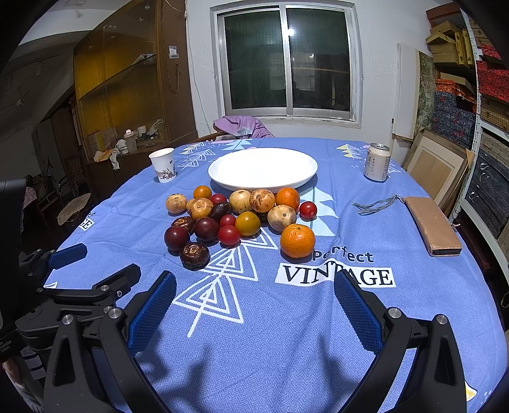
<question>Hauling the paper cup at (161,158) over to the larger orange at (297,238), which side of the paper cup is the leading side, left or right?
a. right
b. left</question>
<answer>a</answer>
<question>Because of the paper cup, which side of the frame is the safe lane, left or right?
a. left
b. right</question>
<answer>b</answer>
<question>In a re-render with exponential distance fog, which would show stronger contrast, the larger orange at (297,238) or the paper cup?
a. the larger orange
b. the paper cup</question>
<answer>a</answer>
